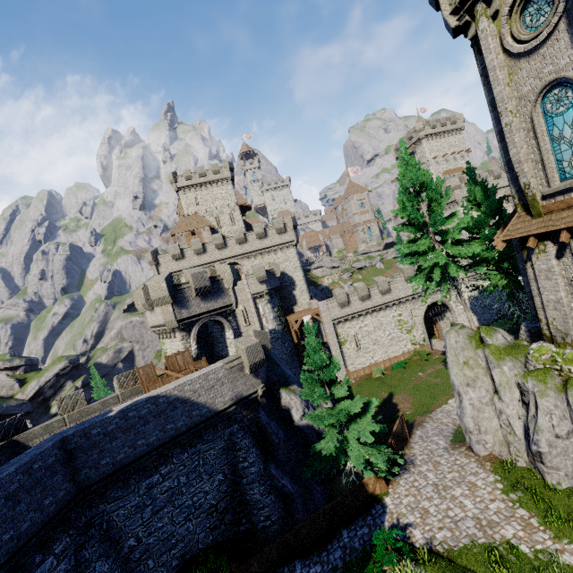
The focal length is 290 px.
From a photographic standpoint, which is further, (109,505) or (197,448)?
(197,448)

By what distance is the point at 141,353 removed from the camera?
76.6m

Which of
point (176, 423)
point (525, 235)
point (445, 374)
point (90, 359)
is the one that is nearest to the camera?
point (525, 235)

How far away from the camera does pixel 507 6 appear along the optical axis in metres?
12.0

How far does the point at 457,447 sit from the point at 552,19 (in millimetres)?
21312

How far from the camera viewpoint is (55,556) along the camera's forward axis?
1166cm

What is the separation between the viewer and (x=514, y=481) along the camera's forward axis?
13430 mm

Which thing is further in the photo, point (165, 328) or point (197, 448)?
point (165, 328)

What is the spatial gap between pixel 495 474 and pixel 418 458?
4.61 meters

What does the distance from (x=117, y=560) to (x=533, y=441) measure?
19825mm

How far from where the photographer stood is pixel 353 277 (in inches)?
2800

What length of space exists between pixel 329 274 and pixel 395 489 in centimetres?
6280

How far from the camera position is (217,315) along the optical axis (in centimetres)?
2328

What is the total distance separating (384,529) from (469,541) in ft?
10.7

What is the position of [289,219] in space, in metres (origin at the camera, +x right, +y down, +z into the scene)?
(0.46, -9.84, 42.25)

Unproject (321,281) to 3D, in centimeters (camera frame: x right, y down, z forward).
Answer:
(910, -127, 7369)

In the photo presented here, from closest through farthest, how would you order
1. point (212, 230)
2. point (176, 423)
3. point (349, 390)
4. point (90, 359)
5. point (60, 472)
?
point (60, 472) → point (176, 423) → point (349, 390) → point (212, 230) → point (90, 359)

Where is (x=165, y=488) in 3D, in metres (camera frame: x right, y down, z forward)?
(-6.51, 10.83, 15.37)

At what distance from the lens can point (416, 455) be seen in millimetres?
18516

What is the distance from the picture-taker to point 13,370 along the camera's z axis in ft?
204

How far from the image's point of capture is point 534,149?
12.6 meters

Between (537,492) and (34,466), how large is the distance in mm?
21067

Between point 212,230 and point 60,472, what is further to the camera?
point 212,230
